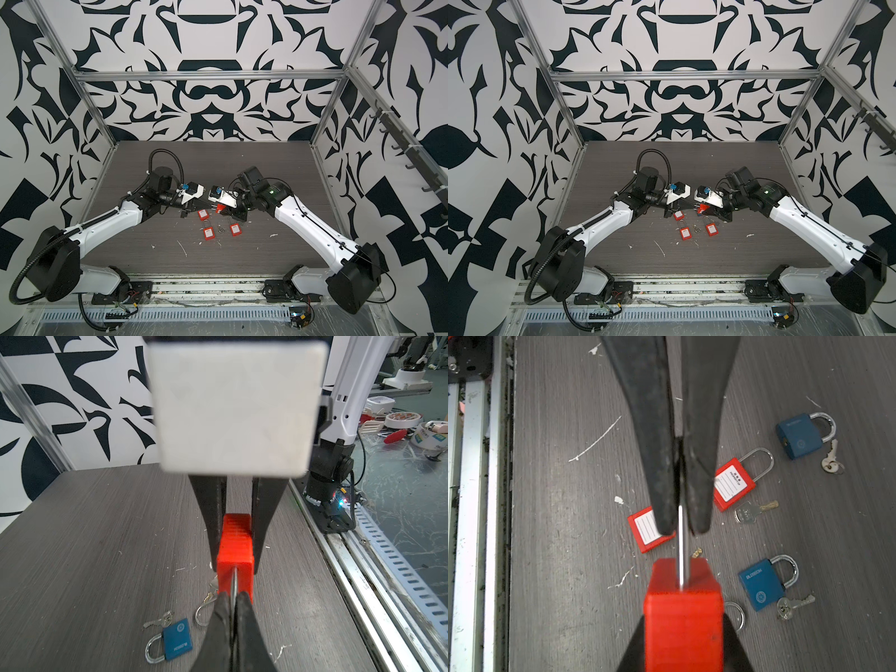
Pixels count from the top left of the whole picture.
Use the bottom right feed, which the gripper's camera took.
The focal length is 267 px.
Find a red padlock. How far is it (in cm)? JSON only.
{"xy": [683, 629], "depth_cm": 6.6}
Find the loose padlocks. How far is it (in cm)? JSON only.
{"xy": [761, 587], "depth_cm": 27.1}
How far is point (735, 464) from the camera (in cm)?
29.7
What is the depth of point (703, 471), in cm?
6.8
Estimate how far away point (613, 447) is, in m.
0.318
